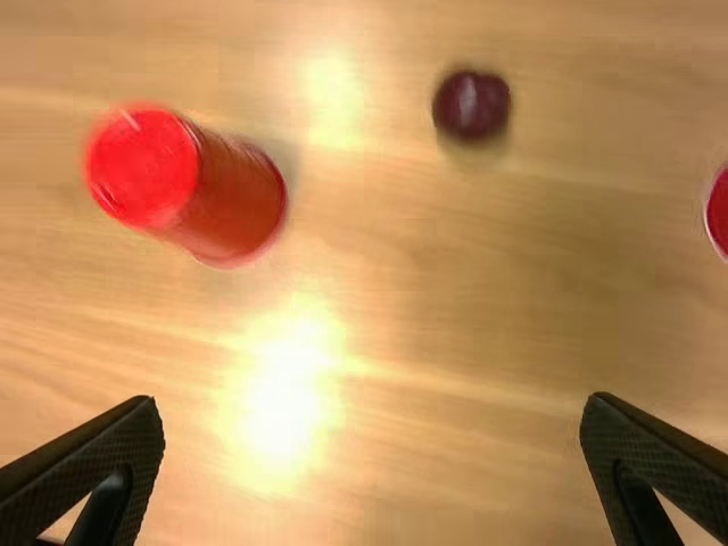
Confirm or deny: the dark purple ball is wider than 9 centimeters. Write 1 for yes and 0 for no.
0
Say the depth of the dark purple ball. Use centimeters. Tell me briefly.
Measured from the camera, the dark purple ball is 28.0 centimeters away.
